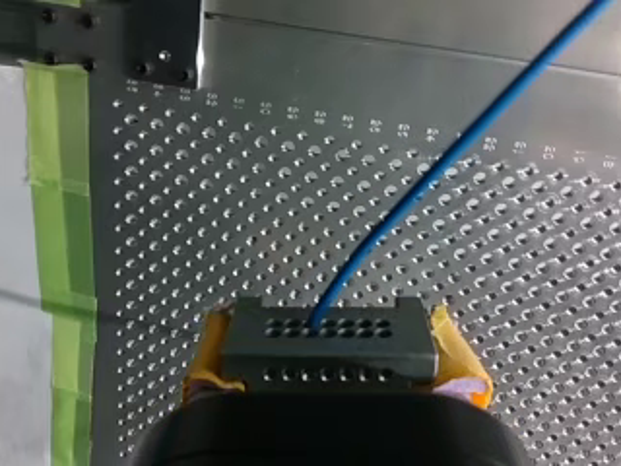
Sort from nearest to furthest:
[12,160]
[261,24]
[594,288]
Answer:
1. [261,24]
2. [594,288]
3. [12,160]

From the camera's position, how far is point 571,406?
47.1 centimetres

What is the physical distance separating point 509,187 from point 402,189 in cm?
7.5

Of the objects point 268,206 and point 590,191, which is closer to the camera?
point 590,191

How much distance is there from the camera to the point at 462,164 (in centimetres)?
41.4

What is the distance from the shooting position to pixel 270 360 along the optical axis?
0.109 m

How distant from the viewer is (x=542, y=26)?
0.374 meters

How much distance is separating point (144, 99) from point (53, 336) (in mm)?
242

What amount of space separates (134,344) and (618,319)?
39.8 centimetres

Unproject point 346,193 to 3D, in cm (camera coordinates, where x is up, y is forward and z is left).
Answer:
(3.0, 43.5, -2.7)

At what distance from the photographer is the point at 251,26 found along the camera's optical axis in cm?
40.3

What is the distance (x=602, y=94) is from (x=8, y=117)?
429 millimetres

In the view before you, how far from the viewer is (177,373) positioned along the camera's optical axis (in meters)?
0.524

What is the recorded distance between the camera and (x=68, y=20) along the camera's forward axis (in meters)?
0.421

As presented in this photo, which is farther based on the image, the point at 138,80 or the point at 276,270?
the point at 276,270

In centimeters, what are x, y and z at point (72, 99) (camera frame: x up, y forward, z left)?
(9.9, 44.4, 17.8)

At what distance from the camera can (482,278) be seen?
1.456 ft

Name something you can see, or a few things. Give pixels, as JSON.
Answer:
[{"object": "blue cable", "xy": [457, 154]}]
